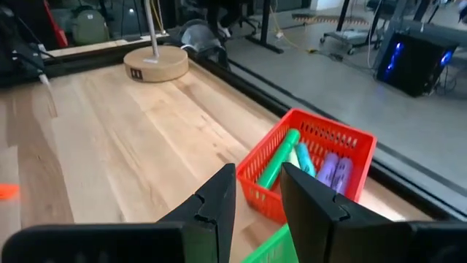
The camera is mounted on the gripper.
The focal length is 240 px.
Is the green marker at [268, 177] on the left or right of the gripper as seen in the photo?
right

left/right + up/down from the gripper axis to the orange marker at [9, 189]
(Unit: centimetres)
27.7 left, 10.4 down

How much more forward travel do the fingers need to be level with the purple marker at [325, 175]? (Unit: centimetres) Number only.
13.3

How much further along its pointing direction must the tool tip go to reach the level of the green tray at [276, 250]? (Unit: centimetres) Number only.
4.6

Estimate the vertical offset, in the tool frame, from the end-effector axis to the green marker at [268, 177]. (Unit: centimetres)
9.0 down

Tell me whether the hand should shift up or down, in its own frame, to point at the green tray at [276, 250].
down

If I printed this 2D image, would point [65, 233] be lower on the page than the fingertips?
yes

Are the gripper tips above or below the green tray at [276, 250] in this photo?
above

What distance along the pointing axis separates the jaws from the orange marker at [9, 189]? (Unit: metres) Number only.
0.136

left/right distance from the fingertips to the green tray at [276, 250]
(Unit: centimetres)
1.9 right

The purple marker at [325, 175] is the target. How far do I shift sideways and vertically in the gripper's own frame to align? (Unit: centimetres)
8.5 right, 8.3 down

